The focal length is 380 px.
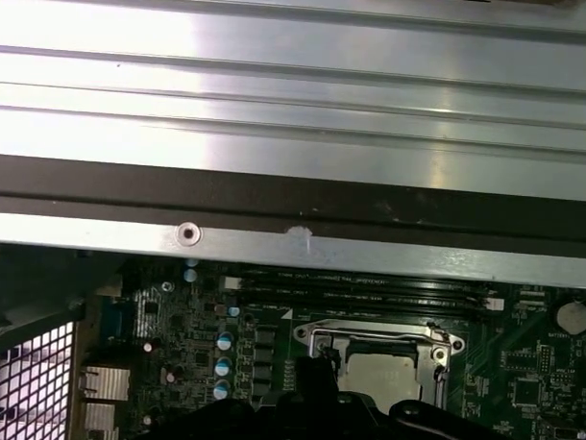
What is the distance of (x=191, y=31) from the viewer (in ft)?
0.820

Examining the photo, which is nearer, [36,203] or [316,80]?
[36,203]

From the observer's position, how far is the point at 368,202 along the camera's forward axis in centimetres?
7.9

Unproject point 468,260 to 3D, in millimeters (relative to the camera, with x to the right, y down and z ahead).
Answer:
(37, 9, 80)

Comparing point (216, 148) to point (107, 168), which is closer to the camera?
point (107, 168)

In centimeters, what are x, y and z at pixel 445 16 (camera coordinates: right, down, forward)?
(10.2, -13.6, 25.5)

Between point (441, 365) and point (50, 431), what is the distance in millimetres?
213

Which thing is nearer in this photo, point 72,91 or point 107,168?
point 107,168

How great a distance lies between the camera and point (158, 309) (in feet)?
0.752

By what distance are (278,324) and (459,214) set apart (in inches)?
6.67

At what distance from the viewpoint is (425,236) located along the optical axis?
3.14 inches

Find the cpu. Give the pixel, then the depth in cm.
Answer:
(387, 373), 22.2 cm

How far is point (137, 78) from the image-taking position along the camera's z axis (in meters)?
0.249

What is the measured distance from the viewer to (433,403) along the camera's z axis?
22.4cm

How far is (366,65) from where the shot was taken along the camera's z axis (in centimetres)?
25.6

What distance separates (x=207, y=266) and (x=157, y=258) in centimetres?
3.1

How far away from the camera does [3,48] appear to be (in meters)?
0.245

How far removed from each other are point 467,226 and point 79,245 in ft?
0.268

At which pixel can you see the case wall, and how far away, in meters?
(271, 248), 0.080 meters
